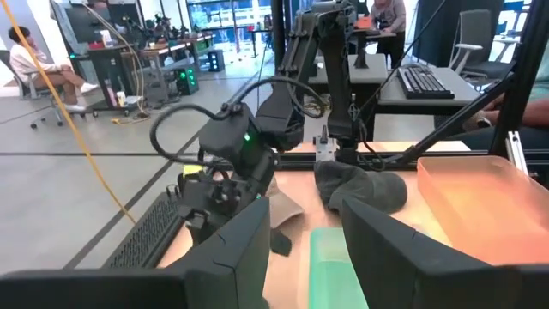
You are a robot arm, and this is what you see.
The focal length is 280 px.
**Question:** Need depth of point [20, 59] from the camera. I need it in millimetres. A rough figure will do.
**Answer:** 3648 mm

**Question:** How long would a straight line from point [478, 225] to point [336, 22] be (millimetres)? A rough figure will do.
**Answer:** 463 mm

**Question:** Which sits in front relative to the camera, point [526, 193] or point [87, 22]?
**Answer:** point [526, 193]

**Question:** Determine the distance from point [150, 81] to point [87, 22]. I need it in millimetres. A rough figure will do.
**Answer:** 1126 mm

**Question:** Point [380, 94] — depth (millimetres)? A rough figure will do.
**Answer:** 1102 mm

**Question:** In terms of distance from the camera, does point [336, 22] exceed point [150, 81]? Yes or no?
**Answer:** no

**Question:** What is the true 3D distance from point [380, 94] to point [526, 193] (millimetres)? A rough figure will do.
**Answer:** 639 mm

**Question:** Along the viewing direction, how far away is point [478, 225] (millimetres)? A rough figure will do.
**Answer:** 525 mm

